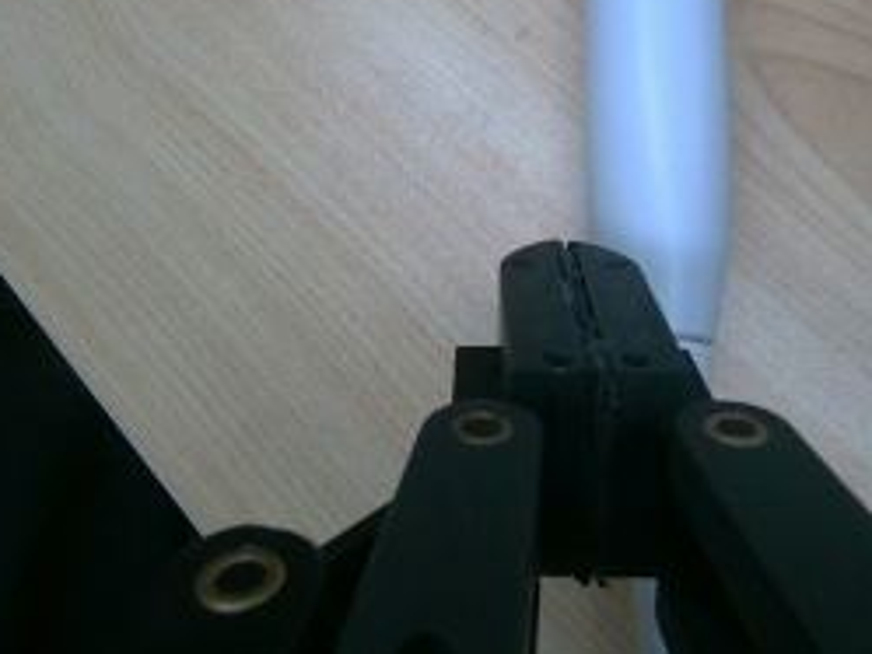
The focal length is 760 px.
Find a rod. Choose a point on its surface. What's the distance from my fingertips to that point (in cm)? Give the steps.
Where the fingertips would meet: pixel (559, 313), depth ≈ 11.2 cm
Rod: pixel (656, 47), depth ≈ 13.3 cm
Ahead = object depth - fingertip depth = 13.3 - 11.2 = 2.1 cm
Right of the fingertips ≈ 1.9 cm
Down from the fingertips ≈ -4.5 cm
Distance = sqrt(ahead^2 + right^2 + down^2) = sqrt(2.1^2 + 1.9^2 + (-4.5)^2) = 5.3 cm
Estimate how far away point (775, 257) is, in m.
0.135
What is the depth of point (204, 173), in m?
0.157
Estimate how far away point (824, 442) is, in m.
0.125
